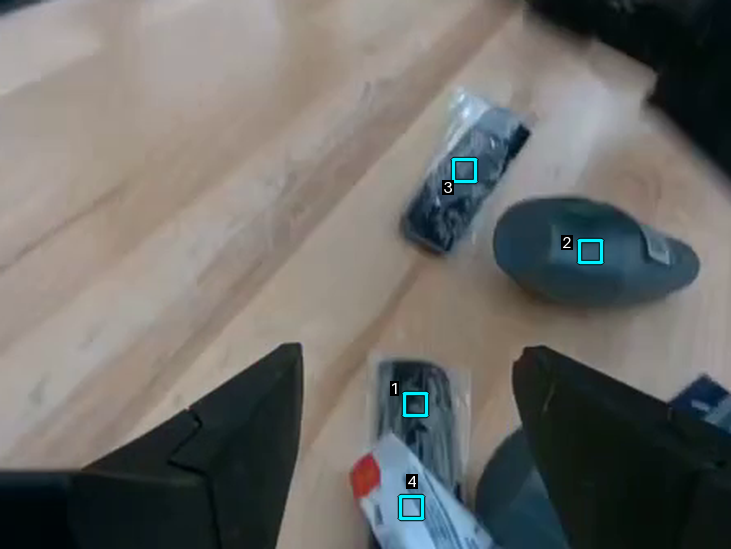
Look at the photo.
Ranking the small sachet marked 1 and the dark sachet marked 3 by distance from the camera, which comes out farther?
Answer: the dark sachet
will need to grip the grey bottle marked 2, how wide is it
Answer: approx. 0.04 m
